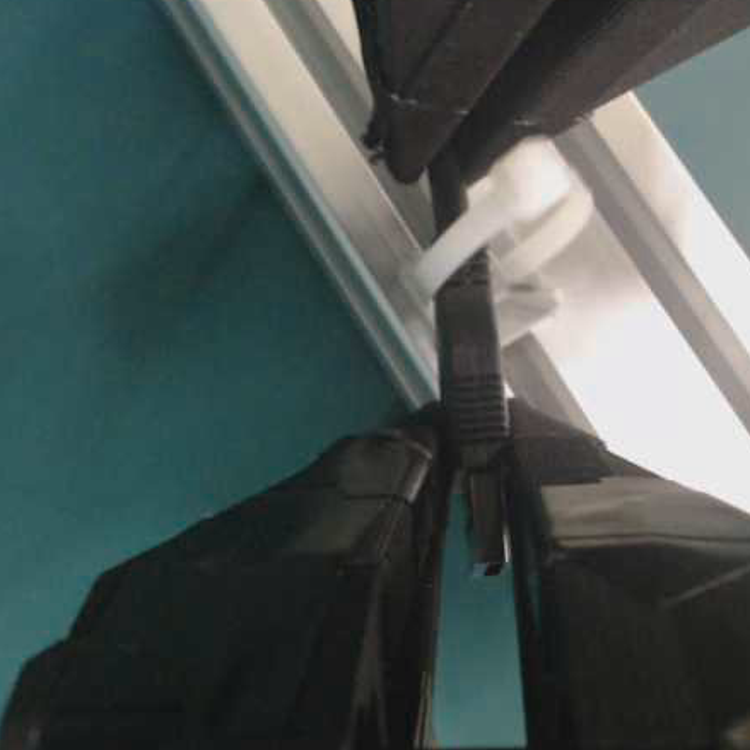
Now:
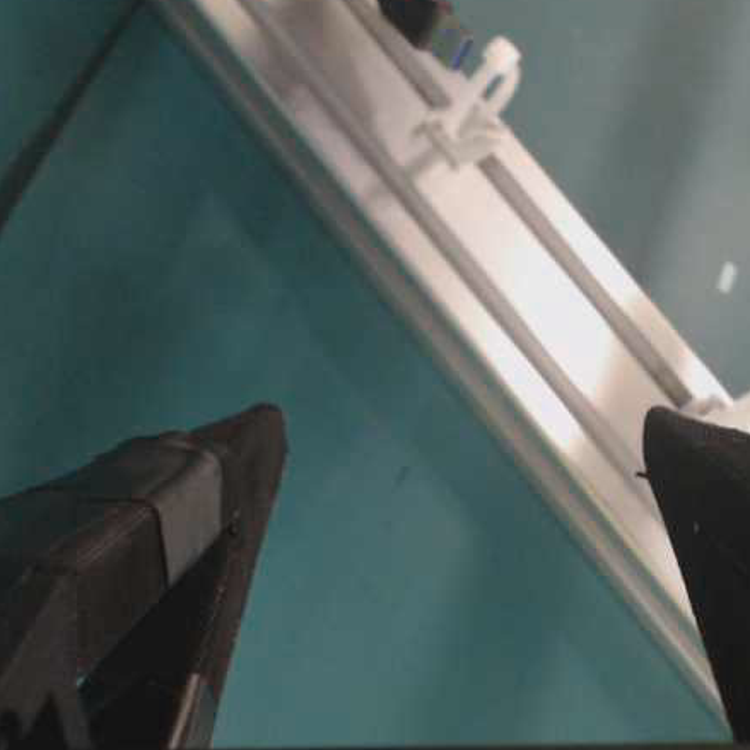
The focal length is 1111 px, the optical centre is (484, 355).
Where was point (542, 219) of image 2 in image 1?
out of view
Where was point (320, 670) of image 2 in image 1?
out of view
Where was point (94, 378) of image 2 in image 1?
out of view
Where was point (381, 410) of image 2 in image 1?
out of view
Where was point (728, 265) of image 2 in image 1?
out of view
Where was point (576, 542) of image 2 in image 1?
out of view
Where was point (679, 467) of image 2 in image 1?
on the gripper
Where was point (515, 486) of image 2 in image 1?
out of view
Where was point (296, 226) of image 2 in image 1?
out of view
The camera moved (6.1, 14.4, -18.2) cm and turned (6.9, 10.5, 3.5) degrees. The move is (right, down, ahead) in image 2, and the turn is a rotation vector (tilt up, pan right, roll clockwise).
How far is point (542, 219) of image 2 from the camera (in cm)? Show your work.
In image 1: out of view, so can't triangulate
Estimated depth ≈ 34.0 cm
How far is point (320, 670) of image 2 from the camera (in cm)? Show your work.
In image 1: out of view, so can't triangulate
Estimated depth ≈ 29.6 cm
